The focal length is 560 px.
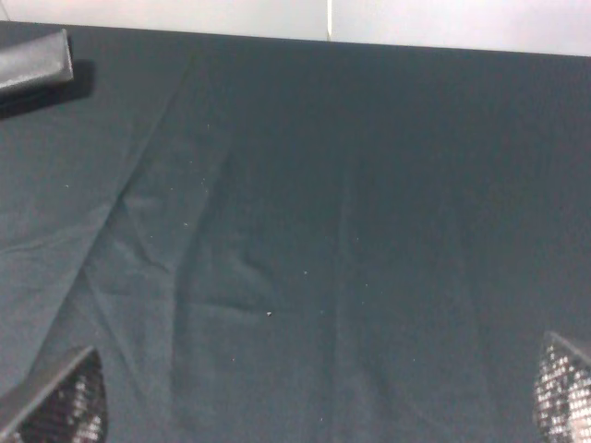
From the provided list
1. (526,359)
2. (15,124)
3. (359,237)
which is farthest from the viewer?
(15,124)

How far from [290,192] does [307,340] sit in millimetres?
147

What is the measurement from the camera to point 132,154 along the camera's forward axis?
54.0cm

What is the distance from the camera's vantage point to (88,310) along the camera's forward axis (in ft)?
1.40

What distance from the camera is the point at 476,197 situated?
1.599 feet

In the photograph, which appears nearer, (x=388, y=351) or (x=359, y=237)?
(x=388, y=351)

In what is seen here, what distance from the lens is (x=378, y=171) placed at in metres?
0.51

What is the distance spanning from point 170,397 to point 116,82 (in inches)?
14.73

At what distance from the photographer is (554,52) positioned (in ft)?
2.04

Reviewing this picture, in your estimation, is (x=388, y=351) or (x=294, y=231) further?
(x=294, y=231)

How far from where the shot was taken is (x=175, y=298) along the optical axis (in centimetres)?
43.1

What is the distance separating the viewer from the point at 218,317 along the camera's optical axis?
1.375 ft

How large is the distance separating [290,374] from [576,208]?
280 millimetres

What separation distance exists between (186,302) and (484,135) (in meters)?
0.32

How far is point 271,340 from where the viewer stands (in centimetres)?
40.5

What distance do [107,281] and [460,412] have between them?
27.7 centimetres

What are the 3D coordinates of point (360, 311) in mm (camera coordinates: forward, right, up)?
(417, 47, -66)

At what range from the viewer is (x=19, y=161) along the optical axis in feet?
1.76

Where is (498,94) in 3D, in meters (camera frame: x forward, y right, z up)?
(0.578, 0.205, 0.130)

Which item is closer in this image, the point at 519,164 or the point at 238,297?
the point at 238,297

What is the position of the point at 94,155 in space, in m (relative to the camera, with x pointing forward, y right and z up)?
(0.540, -0.193, 0.064)

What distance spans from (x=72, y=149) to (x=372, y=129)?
291 mm

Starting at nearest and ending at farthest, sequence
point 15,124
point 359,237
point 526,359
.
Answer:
point 526,359 → point 359,237 → point 15,124
